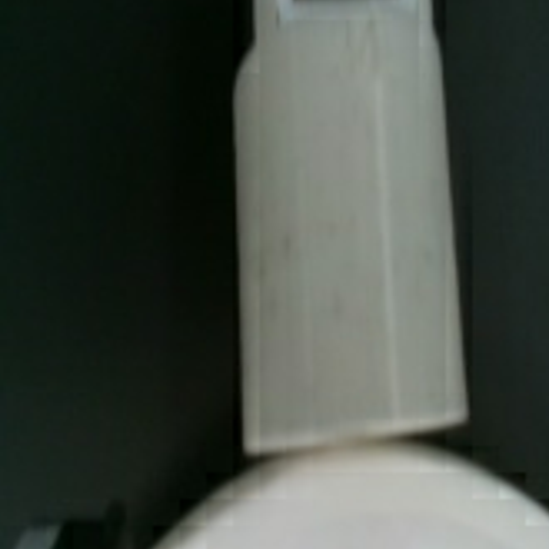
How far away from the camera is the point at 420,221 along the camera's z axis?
0.299 ft

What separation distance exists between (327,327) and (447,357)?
0.022 m

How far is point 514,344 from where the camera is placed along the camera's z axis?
131 mm

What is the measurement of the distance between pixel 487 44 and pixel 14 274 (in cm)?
12.0

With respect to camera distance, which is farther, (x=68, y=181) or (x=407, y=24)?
(x=68, y=181)

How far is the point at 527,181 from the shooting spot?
0.133 meters

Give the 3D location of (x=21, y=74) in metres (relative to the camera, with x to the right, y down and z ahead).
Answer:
(-0.059, -0.026, 0.130)

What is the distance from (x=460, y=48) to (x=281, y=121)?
0.064 metres

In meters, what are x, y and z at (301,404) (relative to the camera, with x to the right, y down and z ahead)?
(0.005, 0.012, 0.089)

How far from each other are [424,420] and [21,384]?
0.093m

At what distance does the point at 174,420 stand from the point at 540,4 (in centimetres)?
11.1

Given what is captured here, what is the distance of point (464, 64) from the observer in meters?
0.133

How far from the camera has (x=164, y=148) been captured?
13.0 cm

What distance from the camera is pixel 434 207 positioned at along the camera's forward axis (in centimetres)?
9.3

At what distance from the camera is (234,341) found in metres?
0.129

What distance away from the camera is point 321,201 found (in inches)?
3.54

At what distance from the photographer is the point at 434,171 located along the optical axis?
0.310 feet

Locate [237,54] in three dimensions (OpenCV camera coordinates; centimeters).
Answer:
(-0.9, -3.0, 13.1)

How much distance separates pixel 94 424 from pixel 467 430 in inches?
3.58

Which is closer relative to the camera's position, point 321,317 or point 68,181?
point 321,317

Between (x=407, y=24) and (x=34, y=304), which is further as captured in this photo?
(x=34, y=304)
